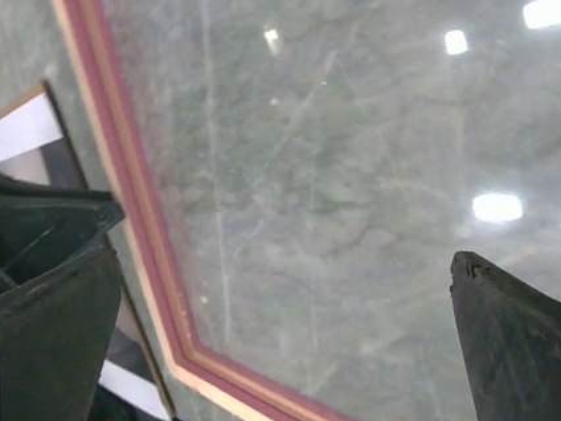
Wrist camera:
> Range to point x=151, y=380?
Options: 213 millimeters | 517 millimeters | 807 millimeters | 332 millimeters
517 millimeters
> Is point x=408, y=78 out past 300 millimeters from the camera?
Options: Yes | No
No
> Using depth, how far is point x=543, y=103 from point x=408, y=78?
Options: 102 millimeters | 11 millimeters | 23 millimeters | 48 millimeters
48 millimeters
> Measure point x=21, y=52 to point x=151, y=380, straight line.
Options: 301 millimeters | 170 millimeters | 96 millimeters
301 millimeters
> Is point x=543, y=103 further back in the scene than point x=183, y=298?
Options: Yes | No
No
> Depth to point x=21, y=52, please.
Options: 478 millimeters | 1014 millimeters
478 millimeters
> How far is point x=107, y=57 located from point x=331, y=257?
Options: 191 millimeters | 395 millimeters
191 millimeters
